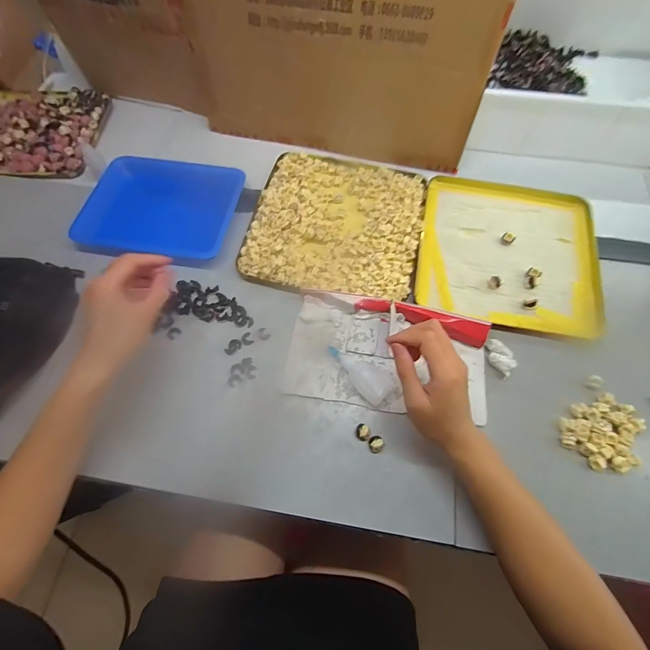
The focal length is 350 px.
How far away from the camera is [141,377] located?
16.47 inches

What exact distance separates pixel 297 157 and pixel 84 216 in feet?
1.063

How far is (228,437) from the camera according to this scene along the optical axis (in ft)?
1.293

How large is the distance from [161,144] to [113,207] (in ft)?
0.613

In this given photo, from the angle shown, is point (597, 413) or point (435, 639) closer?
point (597, 413)

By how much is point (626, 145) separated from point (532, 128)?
14.7 centimetres

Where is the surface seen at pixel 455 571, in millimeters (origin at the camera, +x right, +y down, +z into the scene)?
(252, 475, 669)

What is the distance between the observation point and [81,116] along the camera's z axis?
0.603 metres

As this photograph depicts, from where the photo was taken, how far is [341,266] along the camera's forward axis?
1.562ft

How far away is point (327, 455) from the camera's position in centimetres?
39.2

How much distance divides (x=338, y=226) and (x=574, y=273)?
0.327 meters

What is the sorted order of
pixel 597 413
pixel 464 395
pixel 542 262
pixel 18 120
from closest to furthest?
pixel 464 395
pixel 597 413
pixel 542 262
pixel 18 120

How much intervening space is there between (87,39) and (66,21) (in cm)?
3.1

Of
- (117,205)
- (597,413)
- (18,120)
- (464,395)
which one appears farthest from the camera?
(18,120)

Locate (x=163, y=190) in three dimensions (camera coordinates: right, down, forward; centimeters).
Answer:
(-26.4, -22.0, 56.7)

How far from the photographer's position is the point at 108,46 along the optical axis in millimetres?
555

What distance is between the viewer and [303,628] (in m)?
0.511

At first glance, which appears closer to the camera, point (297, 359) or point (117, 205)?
point (297, 359)

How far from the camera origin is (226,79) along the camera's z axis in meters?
0.529

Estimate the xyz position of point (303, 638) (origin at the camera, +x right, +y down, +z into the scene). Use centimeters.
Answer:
(-3.2, 45.6, 50.6)

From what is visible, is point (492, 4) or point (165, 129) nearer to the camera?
point (492, 4)

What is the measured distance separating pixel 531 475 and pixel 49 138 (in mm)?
859

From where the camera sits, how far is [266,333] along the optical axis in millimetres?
448
